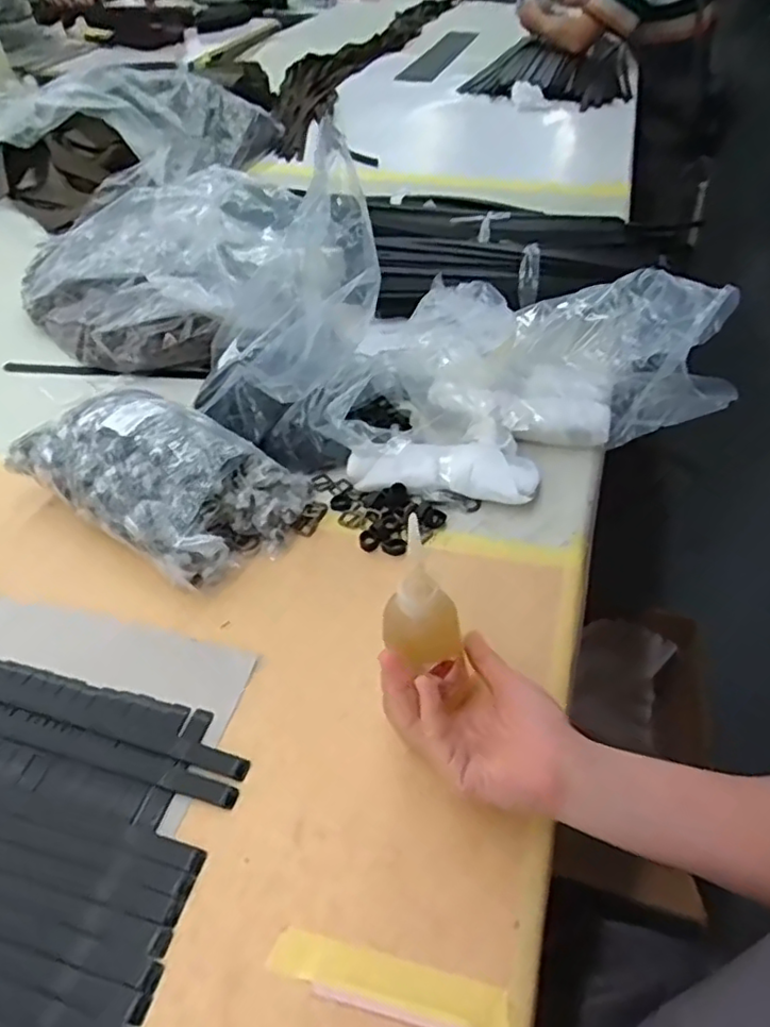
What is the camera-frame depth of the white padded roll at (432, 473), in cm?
65.0
